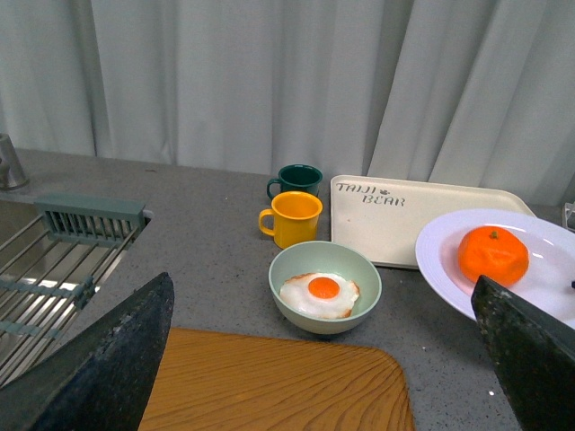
Is the orange near (490, 250) inside 200 millimeters of the manipulator's finger tips? Write 1 for yes and 0 for no.
Answer: 0
I want to know the distance between the gripper fingertips and the green bowl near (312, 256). Answer in millimeters.
Answer: 383 millimeters
